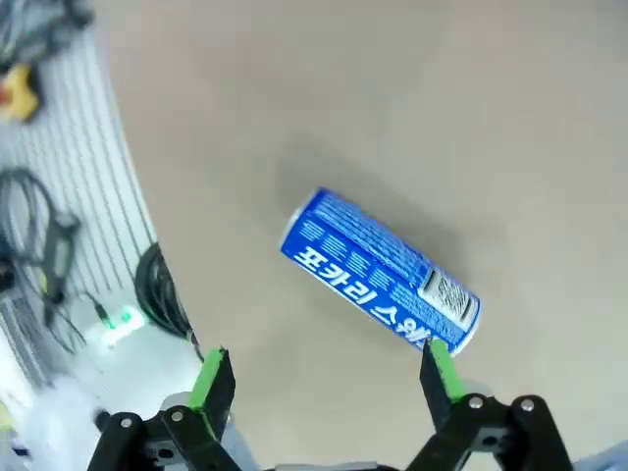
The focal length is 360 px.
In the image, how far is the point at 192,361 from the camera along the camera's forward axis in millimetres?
464

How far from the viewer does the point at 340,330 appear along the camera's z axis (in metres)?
0.280

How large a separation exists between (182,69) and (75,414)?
363 millimetres

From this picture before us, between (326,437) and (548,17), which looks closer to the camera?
(548,17)

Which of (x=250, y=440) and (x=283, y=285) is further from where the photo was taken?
(x=250, y=440)

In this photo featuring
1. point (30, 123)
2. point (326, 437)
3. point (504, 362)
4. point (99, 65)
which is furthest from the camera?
point (30, 123)

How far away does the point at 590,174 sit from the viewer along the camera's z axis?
0.685ft

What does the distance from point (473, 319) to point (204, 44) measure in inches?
11.13

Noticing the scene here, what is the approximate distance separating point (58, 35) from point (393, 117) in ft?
1.861

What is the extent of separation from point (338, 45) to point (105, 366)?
43.2 cm

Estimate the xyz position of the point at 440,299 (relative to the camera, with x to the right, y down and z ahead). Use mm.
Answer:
(77, 35, 208)

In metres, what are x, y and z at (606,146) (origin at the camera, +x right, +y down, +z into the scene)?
(0.222, -0.073, 0.200)

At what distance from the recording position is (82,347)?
1.698 feet

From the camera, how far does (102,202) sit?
46.4 centimetres

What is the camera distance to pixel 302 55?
23.5 centimetres

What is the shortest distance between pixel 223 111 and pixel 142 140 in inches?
3.27

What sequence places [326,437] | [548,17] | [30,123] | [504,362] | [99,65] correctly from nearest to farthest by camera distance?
[548,17], [504,362], [326,437], [99,65], [30,123]

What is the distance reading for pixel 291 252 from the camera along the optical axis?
0.725ft

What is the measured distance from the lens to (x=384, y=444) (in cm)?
29.9

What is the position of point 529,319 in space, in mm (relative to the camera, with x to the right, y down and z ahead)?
(170, 60, 244)

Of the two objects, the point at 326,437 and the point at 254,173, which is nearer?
the point at 254,173

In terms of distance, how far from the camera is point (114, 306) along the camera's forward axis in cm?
49.4

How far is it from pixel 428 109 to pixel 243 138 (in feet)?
0.447
